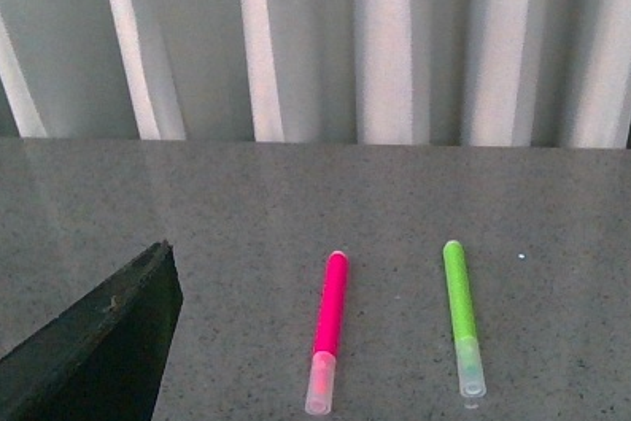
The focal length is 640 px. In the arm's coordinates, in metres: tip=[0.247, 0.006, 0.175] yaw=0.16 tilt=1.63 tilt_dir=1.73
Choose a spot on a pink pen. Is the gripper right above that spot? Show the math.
Pink pen: pixel (334, 289)
Spot straight below the gripper: below the image
Gap right in the image ≈ -0.045 m
Gap up in the image ≈ 0.272 m
Image right, in the arm's axes = (cos(yaw), sin(yaw)) = (cos(0.16), sin(0.16)) = (0.987, 0.159)
Image up, in the arm's axes = (-sin(yaw), cos(yaw)) = (-0.159, 0.987)
Move = gap right × image right + gap up × image up = -0.045 × (0.987, 0.159) + 0.272 × (-0.159, 0.987) = (-0.088, 0.261) m
Target = tip + move = (0.247, 0.006) + (-0.088, 0.261) = (0.159, 0.267) m
Length of the move = √((-0.088)² + 0.261²) = 0.275 m
Lined up (within 0.02 m)? 0.275 ≥ 0.02, so no
